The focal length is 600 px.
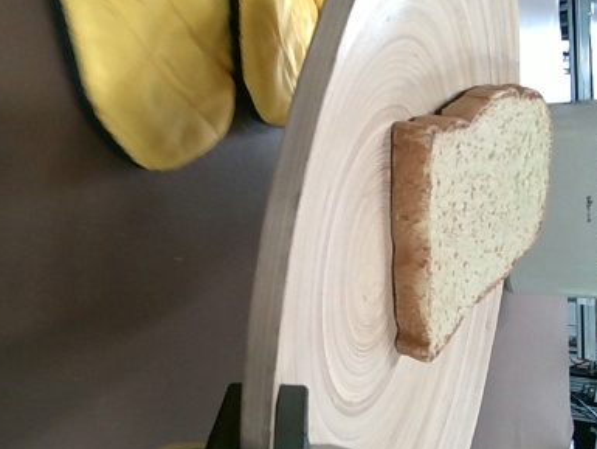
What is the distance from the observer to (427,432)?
11.90 inches

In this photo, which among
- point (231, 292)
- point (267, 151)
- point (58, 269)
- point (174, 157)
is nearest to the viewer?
point (58, 269)

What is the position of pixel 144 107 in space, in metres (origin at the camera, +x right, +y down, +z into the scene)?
(-0.063, -0.048, 0.246)

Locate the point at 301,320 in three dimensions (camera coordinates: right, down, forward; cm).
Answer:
(0.1, 3.1, 19.6)

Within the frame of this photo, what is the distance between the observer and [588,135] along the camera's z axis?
27.39 inches

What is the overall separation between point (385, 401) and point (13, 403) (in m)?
0.148

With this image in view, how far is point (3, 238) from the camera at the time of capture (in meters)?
0.210

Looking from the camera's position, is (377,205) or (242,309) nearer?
(377,205)

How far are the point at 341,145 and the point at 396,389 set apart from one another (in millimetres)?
122

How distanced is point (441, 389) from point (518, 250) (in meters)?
0.085

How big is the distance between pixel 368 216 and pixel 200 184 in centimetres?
9.8

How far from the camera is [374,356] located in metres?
0.251

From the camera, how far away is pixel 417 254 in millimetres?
255

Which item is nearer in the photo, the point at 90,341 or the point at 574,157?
the point at 90,341

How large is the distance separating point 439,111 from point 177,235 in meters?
0.134

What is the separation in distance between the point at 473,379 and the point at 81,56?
269 millimetres

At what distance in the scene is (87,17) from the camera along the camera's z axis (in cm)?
22.5

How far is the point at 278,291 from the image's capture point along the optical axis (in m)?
0.130

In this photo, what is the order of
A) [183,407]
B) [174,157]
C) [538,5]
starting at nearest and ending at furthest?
[174,157] → [183,407] → [538,5]

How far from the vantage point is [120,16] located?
23.4 centimetres

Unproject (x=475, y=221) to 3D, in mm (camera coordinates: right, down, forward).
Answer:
(83, -2, 281)

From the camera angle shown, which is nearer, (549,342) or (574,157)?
(574,157)

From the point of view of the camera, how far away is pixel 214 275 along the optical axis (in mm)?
309
